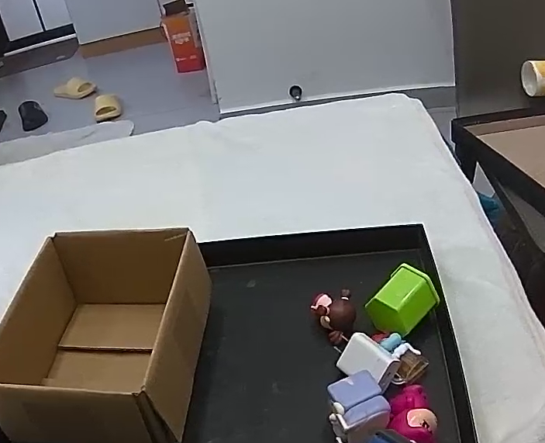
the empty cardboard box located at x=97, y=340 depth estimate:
21.6 inches
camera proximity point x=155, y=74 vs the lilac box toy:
the lilac box toy
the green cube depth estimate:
19.8 inches
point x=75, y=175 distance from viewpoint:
34.9 inches
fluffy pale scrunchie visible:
no
